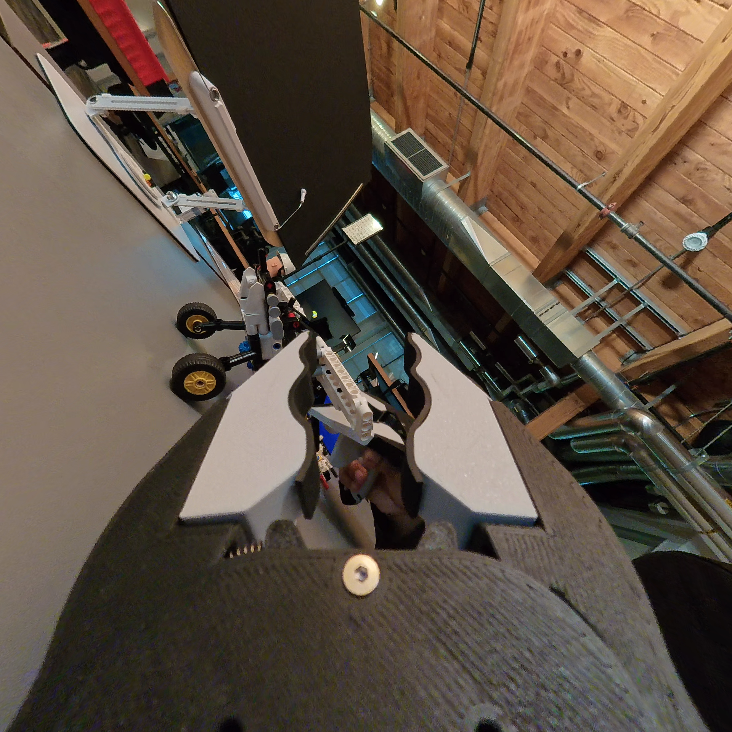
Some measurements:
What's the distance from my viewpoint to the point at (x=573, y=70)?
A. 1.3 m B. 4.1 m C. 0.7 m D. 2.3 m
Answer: D
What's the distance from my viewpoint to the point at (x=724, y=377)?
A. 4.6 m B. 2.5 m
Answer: B
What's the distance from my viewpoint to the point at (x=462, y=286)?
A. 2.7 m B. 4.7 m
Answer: B
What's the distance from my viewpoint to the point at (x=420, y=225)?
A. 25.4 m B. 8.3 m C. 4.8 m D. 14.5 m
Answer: C
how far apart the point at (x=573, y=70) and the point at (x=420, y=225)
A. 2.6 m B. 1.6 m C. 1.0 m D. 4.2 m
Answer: A
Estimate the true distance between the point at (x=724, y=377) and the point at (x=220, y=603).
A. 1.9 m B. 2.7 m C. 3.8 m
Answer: C
